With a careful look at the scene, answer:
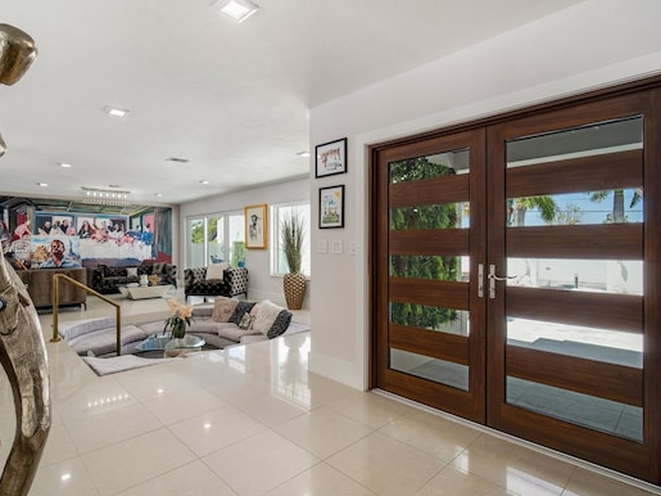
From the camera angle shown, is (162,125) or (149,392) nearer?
(149,392)

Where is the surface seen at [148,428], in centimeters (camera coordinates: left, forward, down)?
(118, 235, 117)

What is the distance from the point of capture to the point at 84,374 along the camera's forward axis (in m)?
3.24

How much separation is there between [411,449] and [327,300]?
1.43m

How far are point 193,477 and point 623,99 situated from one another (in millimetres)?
2974

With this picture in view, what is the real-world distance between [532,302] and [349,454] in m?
1.41

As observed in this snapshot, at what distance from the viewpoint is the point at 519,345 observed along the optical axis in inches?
93.3

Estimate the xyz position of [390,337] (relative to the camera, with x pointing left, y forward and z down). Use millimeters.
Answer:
(-483, 3060, 724)

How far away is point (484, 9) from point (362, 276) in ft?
6.33

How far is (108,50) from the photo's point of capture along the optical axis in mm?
2409

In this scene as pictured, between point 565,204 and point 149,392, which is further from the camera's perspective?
point 149,392

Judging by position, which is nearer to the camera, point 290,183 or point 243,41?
point 243,41

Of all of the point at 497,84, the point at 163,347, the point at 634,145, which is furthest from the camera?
the point at 163,347

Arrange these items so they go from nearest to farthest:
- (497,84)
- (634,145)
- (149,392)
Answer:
(634,145)
(497,84)
(149,392)

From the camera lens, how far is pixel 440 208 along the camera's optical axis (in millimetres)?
2740

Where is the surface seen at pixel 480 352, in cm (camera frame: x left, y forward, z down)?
(-98, 251, 69)

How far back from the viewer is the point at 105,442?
2169 mm

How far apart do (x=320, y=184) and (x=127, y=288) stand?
6950mm

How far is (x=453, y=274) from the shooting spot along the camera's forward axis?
267 centimetres

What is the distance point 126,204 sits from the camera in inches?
397

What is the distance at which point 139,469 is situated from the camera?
193 centimetres

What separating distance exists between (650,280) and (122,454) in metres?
2.96

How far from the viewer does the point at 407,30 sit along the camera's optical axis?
2291mm
